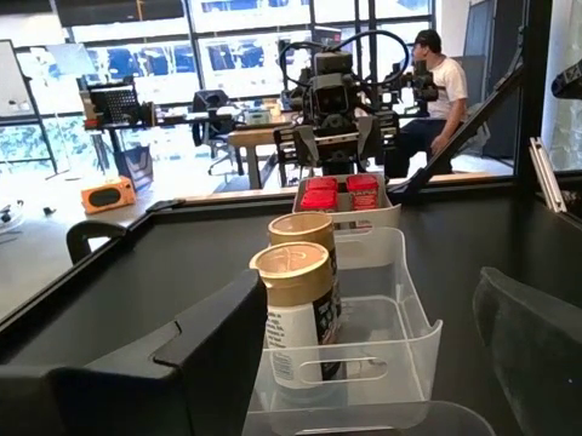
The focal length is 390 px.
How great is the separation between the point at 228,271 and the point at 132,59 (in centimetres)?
333.2

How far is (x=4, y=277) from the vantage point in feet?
8.05

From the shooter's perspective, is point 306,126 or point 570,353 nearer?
point 570,353

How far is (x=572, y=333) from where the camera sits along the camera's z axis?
0.206 ft

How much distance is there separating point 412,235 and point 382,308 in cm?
17.4

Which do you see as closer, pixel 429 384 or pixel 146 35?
pixel 429 384

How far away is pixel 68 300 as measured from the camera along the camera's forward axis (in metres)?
0.49

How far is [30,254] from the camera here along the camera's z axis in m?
2.75

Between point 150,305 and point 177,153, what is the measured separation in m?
3.15

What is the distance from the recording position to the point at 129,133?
3.32 metres

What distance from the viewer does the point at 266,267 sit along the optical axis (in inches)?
11.41

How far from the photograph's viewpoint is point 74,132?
3536 millimetres

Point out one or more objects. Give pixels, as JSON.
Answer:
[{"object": "person", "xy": [441, 82]}]

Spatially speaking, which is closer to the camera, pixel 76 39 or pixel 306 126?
pixel 306 126

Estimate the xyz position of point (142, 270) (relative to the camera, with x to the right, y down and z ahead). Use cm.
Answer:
(-18.8, 6.8, 52.4)

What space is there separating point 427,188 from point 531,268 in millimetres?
320

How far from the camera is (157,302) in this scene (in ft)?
1.46

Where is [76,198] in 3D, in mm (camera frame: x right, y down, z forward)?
(-1872, -176, 3665)
